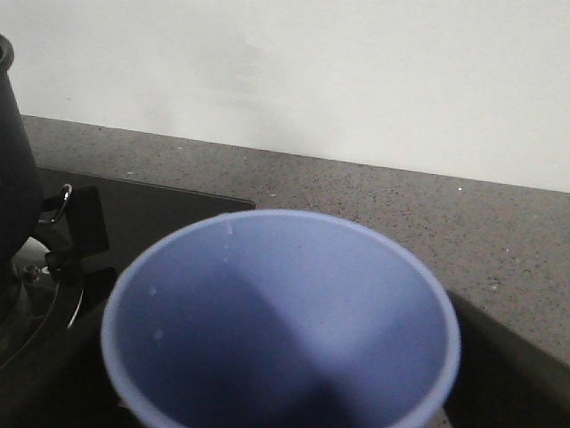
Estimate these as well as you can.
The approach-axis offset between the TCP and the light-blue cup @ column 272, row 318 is 44 millimetres.
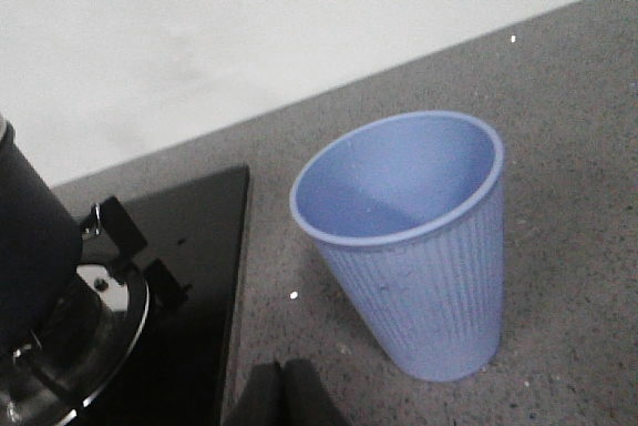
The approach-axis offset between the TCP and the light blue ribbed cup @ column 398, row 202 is 149 millimetres.
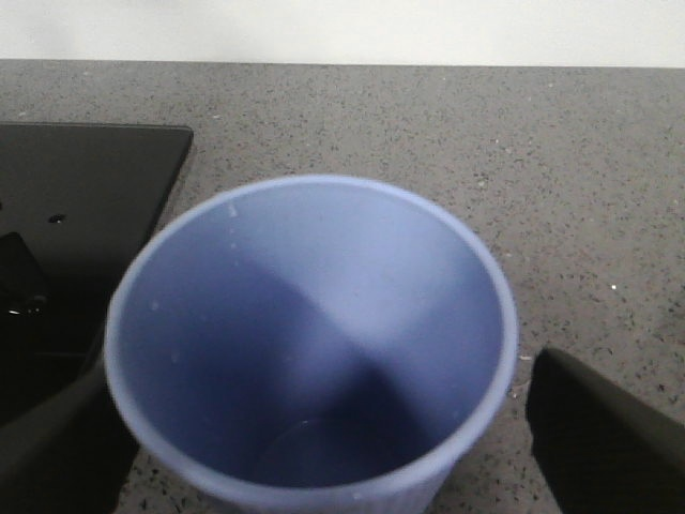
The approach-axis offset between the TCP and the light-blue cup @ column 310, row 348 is 44 millimetres.
